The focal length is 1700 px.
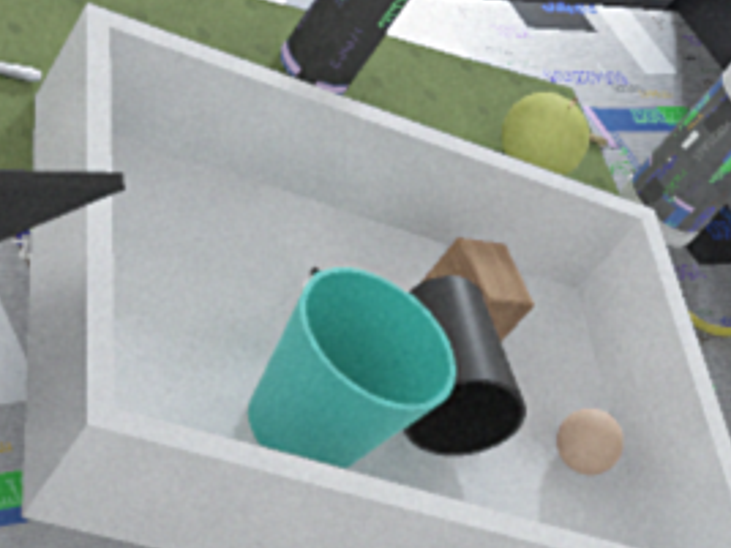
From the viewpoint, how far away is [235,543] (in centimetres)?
82.1

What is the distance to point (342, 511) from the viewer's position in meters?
0.810

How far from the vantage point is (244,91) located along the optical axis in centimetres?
98.9

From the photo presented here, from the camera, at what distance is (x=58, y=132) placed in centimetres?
92.2

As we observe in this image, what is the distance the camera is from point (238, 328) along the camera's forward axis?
3.103ft

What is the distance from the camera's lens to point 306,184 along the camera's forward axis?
104.9 centimetres

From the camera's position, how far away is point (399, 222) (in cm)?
108.3

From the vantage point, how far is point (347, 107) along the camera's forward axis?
1.013 m

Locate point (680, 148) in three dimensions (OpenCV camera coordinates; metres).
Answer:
(0.221, -0.089, 1.216)

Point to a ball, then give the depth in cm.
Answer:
(590, 443), 99.4 cm
